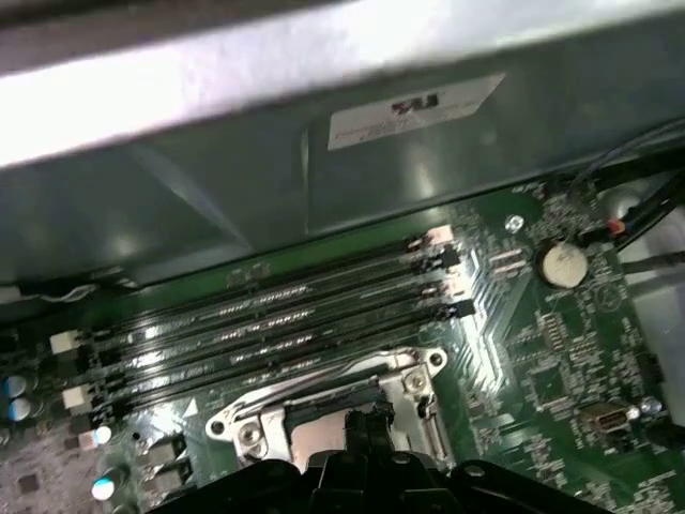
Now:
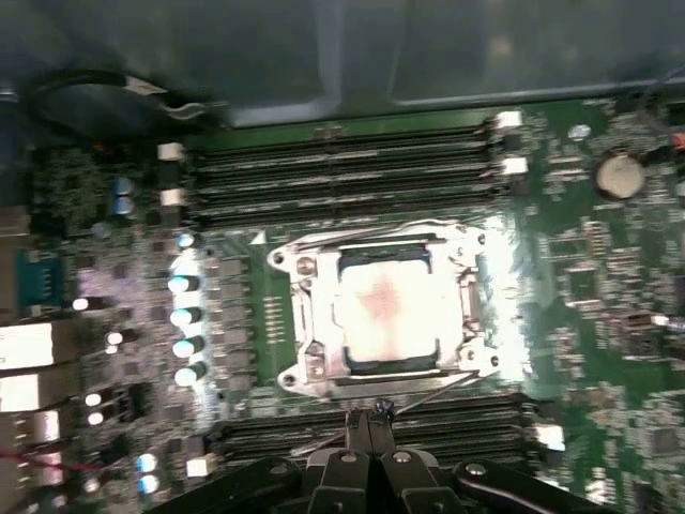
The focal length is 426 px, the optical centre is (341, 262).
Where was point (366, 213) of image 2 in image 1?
[306, 356]
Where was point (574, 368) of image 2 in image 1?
[556, 476]
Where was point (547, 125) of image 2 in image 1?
[480, 222]
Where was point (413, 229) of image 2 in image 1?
[361, 364]
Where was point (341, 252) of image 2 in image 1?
[287, 408]
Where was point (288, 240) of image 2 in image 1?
[225, 404]
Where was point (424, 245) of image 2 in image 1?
[376, 381]
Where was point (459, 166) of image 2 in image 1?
[398, 285]
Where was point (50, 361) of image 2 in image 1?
out of view
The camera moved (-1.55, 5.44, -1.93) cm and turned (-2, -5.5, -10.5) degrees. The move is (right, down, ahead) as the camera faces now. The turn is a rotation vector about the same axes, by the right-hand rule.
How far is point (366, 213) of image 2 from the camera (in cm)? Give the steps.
Match in image 1: (306, 356)
Lens distortion: small
Corrected for the turn = (306, 356) rotated by (2, 5.5, 10.5) degrees = (332, 336)
Parallax in y = 336 − 213 = 123 px
Pixels from centre = 336 − 262 = 74 px
Depth = (focal length × move down − pixels from centre × move ahead) / parallax = (426 × 5.44 − 74 × (-1.93)) / 123 = (2317.44 − (-142.82)) / 123 = 2460.26 / 123 = 20.0 cm
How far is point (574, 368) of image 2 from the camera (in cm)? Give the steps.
Match in image 1: (556, 476)
Lens distortion: small
Corrected for the turn = (556, 476) rotated by (2, 5.5, 10.5) degrees = (561, 508)
Parallax in y = 508 − 368 = 140 px
Pixels from centre = 508 − 262 = 246 px
Depth = (focal length × move down − pixels from centre × move ahead) / parallax = (426 × 5.44 − 246 × (-1.93)) / 140 = (2317.44 − (-474.78)) / 140 = 2792.22 / 140 = 19.9 cm
